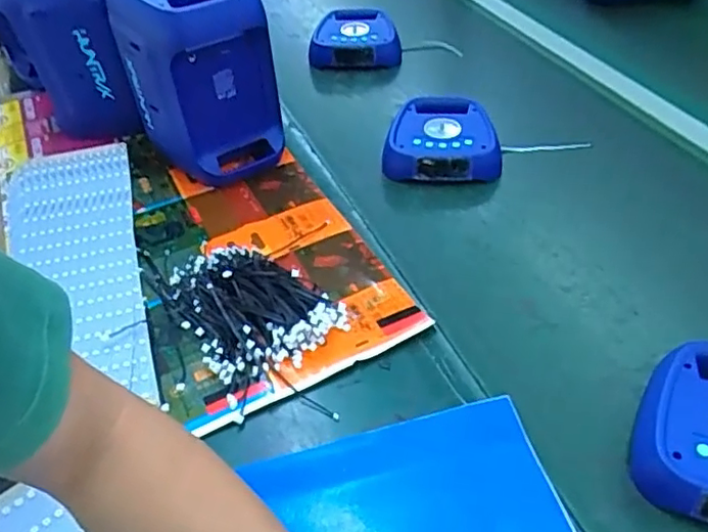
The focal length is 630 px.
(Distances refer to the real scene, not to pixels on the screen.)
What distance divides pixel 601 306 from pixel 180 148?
1.757 feet

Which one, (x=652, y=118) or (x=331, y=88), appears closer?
(x=652, y=118)

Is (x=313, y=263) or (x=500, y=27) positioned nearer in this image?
(x=313, y=263)

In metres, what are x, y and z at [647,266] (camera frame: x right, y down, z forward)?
(0.326, 0.001, 0.683)

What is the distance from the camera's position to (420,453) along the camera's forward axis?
1.777 ft

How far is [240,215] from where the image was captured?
0.812 meters

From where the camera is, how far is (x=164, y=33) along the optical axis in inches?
26.86

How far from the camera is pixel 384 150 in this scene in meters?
0.852

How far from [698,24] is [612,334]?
0.748 m

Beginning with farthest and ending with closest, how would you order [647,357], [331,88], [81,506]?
[331,88], [647,357], [81,506]

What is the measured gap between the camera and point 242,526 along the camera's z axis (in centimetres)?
35.6

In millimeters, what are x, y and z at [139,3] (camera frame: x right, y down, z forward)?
(-226, -277, 692)

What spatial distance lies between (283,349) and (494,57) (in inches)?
26.84

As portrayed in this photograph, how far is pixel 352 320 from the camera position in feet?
2.190

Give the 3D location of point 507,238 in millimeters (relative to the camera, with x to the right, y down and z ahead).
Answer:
(187, -32, 758)

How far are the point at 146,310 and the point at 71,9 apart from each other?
15.00 inches

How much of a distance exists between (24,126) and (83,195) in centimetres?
23.4

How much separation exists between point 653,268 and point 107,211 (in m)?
0.644

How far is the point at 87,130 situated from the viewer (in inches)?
35.90

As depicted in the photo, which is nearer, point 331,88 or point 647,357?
point 647,357

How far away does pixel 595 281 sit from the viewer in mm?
689

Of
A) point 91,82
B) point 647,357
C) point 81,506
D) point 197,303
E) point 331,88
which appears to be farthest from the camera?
point 331,88

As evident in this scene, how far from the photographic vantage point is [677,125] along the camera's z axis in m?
0.879
